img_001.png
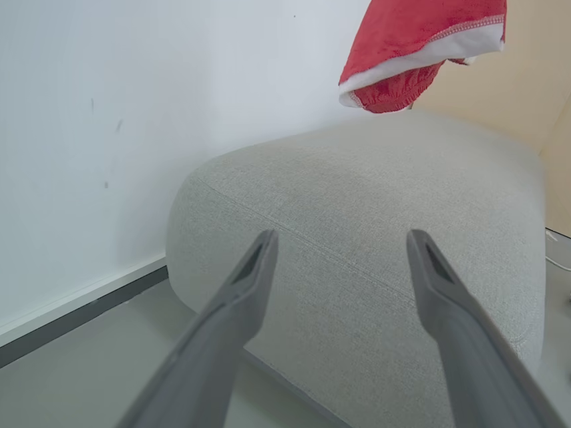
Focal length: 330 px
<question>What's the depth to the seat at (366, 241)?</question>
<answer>Estimated at 38.9 centimetres.</answer>
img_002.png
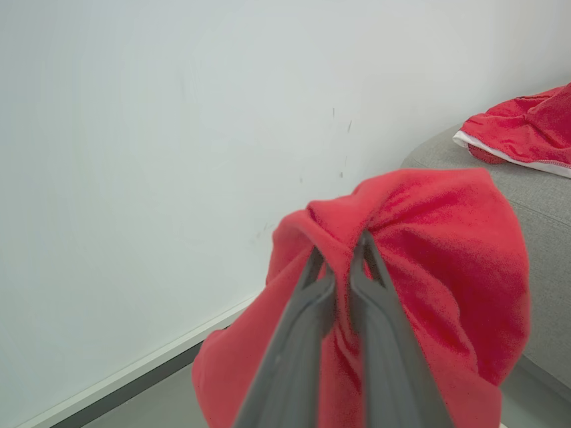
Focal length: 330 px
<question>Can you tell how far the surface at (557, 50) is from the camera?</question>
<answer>The surface at (557, 50) sits about 84.7 centimetres away.</answer>
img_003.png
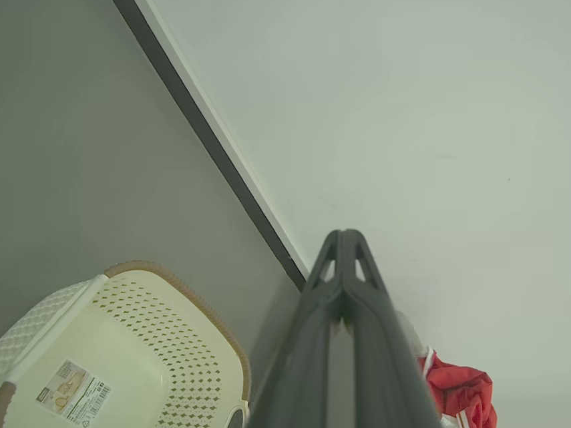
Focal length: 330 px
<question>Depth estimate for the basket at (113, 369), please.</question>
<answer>It's roughly 48.9 centimetres from the lens.</answer>
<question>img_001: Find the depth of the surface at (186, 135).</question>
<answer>It's about 63.0 centimetres away.</answer>
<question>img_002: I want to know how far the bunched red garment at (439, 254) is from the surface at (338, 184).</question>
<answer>Just about 53.6 centimetres.</answer>
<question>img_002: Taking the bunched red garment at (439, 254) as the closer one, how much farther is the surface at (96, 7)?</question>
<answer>That's about 26.8 centimetres.</answer>
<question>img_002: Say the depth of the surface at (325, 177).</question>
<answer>62.6 centimetres or so.</answer>
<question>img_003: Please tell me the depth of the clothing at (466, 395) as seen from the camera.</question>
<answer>Looks like 55.5 centimetres.</answer>
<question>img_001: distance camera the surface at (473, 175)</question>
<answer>I'd say 58.2 centimetres.</answer>
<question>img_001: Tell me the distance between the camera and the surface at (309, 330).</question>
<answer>Around 39.7 centimetres.</answer>
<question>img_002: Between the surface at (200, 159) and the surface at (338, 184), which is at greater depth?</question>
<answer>the surface at (338, 184)</answer>
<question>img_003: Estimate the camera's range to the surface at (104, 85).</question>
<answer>Around 57.4 centimetres.</answer>
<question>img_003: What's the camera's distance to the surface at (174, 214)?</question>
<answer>The camera is 63.9 centimetres from the surface at (174, 214).</answer>
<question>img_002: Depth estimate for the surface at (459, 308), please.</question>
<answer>The camera is 12.0 centimetres from the surface at (459, 308).</answer>
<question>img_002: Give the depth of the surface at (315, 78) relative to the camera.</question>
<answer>The surface at (315, 78) sits about 53.6 centimetres away.</answer>
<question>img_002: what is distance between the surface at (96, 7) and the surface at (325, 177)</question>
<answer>40.2 centimetres or so.</answer>
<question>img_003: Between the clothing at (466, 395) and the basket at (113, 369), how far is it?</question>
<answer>About 61.1 centimetres apart.</answer>
